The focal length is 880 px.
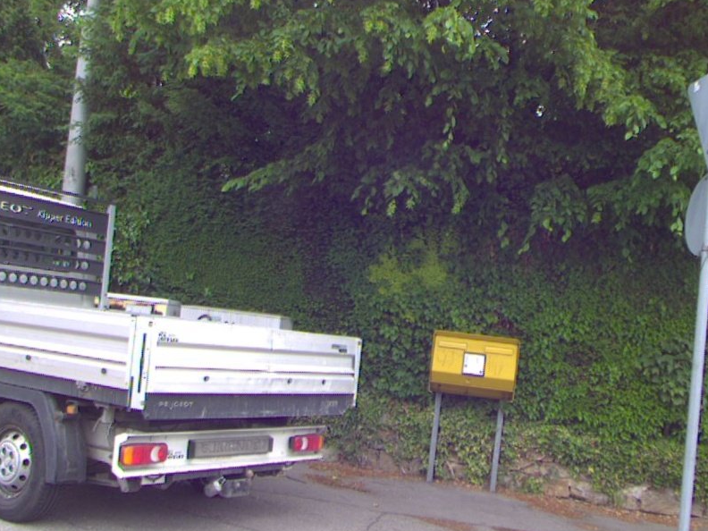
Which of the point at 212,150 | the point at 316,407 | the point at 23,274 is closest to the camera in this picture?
the point at 316,407

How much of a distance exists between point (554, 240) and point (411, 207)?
237 cm

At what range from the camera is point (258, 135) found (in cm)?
929

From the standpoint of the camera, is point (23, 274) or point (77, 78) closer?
point (23, 274)

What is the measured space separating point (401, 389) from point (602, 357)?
6.71 feet

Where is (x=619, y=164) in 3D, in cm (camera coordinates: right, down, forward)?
(262, -95, 867)

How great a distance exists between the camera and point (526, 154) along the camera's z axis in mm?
8297

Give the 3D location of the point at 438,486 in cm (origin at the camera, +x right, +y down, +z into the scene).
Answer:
(85, 214, 870)

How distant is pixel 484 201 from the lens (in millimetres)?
8641

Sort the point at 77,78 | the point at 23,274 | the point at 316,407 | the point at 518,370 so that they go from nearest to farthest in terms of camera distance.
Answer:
the point at 316,407
the point at 23,274
the point at 518,370
the point at 77,78

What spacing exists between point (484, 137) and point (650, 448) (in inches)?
136

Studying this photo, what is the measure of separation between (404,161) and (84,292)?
3.12 metres

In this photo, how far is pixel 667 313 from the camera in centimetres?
873

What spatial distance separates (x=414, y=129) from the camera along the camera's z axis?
8.38 meters

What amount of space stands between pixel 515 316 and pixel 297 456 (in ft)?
10.9

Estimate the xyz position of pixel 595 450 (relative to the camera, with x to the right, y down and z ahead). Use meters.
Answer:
(2.47, 1.81, 8.78)

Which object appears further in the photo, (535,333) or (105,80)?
(105,80)

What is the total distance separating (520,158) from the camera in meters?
8.14

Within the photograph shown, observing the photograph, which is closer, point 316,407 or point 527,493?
point 316,407

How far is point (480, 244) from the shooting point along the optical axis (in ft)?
29.5

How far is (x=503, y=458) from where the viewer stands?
29.2ft

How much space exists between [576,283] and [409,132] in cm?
222

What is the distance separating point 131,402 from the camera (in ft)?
15.7
